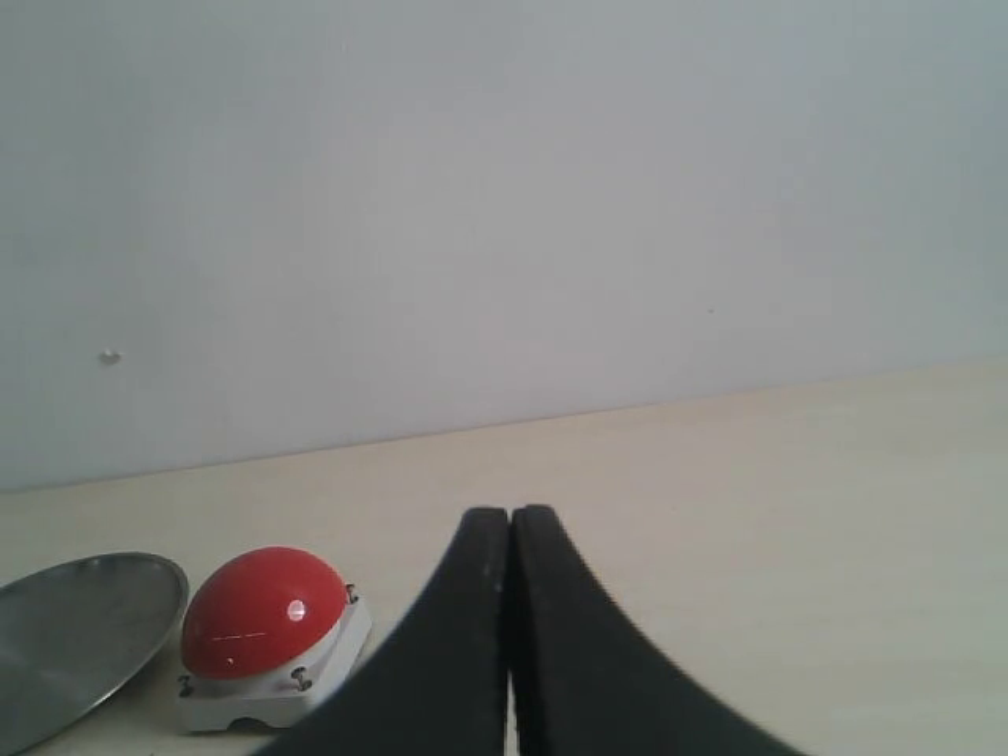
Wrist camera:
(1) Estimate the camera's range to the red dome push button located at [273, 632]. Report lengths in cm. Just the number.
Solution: 40.0
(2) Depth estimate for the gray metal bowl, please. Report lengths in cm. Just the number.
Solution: 52.1
